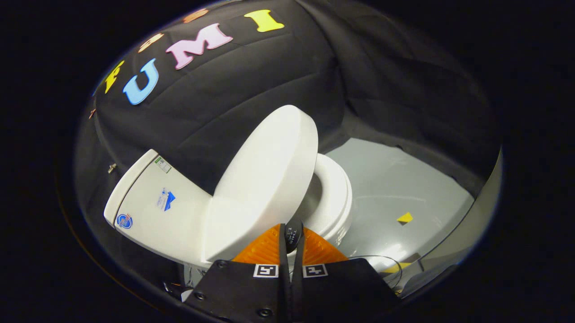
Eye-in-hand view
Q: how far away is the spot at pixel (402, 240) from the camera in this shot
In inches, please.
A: approx. 13.7 in
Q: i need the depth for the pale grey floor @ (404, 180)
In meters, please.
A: approx. 0.535 m
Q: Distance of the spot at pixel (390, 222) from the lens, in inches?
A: approx. 17.1 in
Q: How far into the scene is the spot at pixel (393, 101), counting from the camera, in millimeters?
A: approx. 543 mm
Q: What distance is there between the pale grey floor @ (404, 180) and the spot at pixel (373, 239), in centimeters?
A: approx. 34.3 cm
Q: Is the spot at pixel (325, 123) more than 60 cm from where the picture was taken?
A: yes
